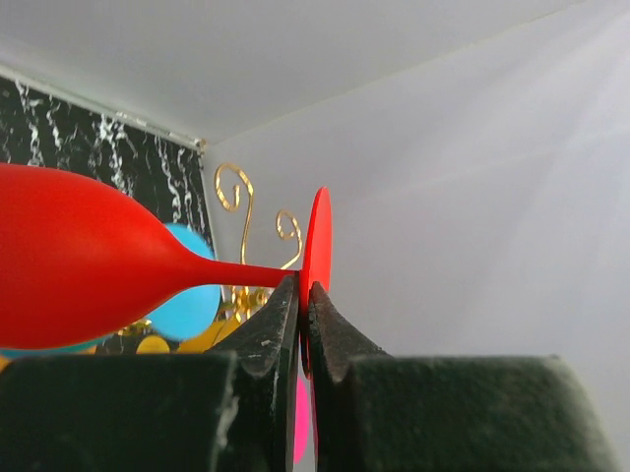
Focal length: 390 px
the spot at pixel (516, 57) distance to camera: 27.3 inches.
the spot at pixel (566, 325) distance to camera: 24.5 inches.
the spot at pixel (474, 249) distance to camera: 27.0 inches.
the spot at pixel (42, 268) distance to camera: 4.5 inches.
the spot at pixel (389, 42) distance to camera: 27.9 inches.
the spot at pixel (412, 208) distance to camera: 29.2 inches.
